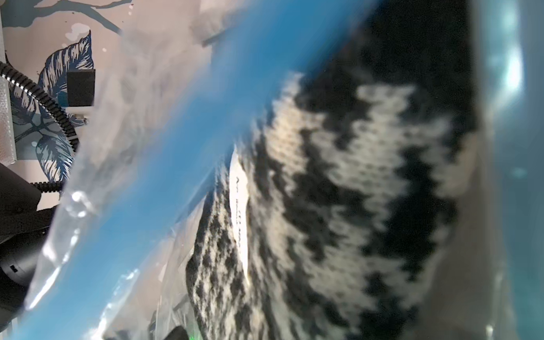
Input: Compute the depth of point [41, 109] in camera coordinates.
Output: 53.7 centimetres.
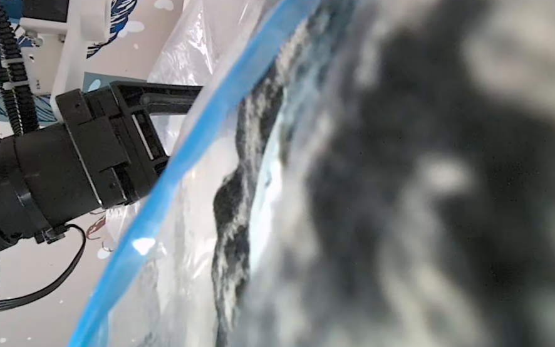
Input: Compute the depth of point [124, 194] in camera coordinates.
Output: 22.9 centimetres.
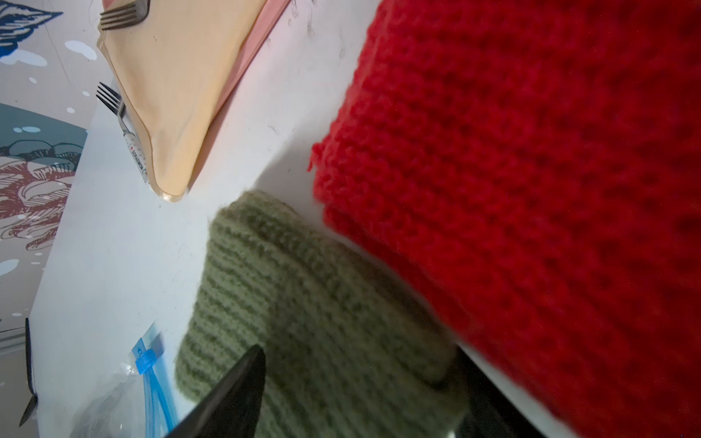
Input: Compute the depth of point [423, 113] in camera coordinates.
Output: 7.8 centimetres.
